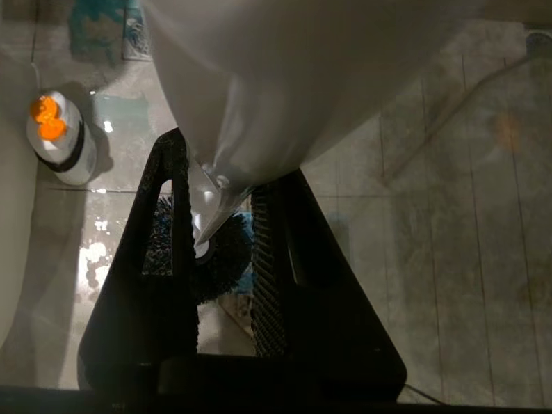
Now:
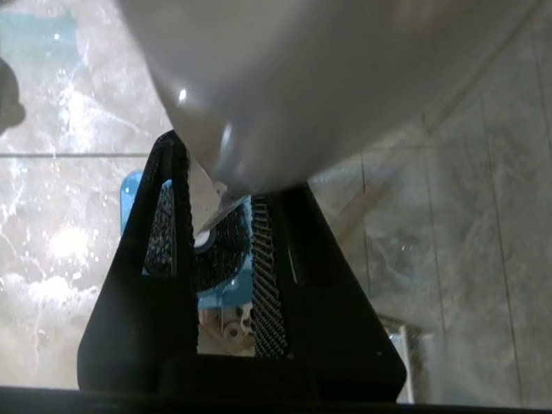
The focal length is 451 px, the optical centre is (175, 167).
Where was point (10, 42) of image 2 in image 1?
[104, 115]
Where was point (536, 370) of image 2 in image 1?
[453, 355]
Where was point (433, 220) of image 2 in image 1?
[385, 248]
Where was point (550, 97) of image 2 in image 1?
[476, 164]
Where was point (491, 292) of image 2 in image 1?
[424, 299]
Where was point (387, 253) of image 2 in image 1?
[351, 268]
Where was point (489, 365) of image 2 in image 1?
[419, 349]
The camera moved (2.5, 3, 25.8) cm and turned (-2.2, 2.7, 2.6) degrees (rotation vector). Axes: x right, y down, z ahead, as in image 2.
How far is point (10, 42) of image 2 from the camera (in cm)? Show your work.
Same point in image 1: (104, 115)
Lens distortion: small
Without the rotation = (104, 115) rotated by (2.2, -2.7, -2.6) degrees = (79, 101)
Parallax in x = 79 - 10 = 69 px
Pixels from centre = 79 - 175 = -96 px
Depth = (focal length * move right - pixels from centre * move ahead) / parallax = (451 * 2.5 - (-96) * 25.8) / 69 = (1127.5 - (-2476.8)) / 69 = 3604.3 / 69 = 52.2 cm
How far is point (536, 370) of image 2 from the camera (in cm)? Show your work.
Same point in image 1: (453, 355)
Lens distortion: too large to triangulate
Depth: about 49.9 cm
